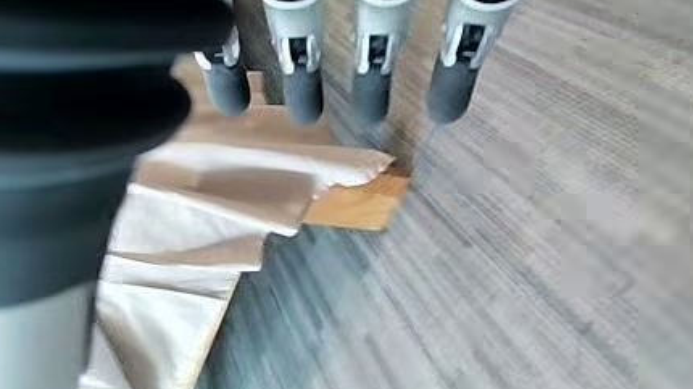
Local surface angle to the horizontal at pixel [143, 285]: 82 deg
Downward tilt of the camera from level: 38 deg
